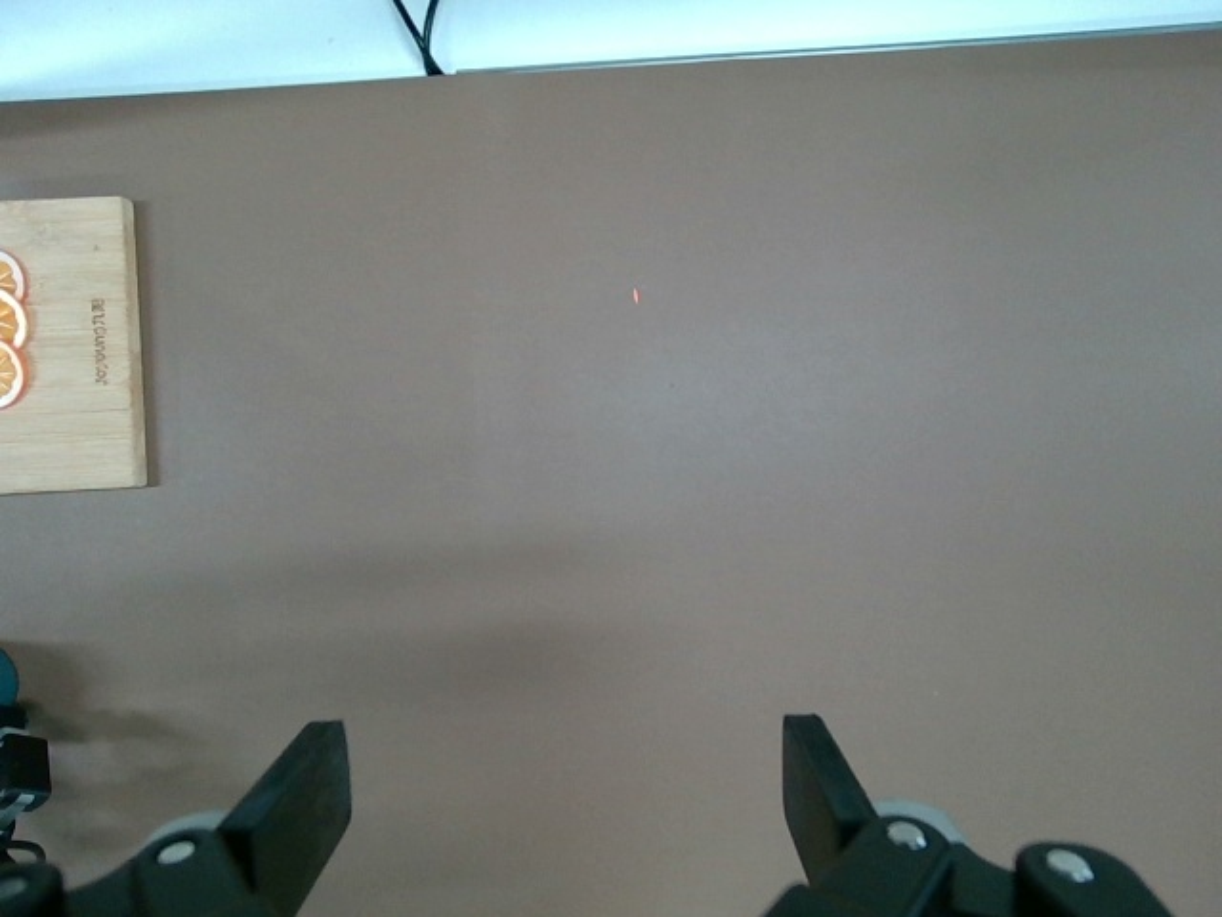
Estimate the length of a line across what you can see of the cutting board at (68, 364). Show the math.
Physical span ~ 23.3 cm
Edge pixels: (61, 201), (74, 489)
Span in pixels = sqrt((74 - 61)**2 + (489 - 201)**2) = 288 px
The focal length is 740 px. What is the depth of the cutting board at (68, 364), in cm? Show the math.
Depth = focal length * physical span / span in pixels = 740 * 23.3 / 288 = 59.9 cm
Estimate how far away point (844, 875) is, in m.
0.10
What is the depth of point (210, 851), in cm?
10.4
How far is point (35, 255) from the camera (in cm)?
58.9
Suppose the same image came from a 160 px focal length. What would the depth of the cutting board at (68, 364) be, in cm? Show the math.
Depth = focal length * physical span / span in pixels = 160 * 23.3 / 288 = 12.9 cm
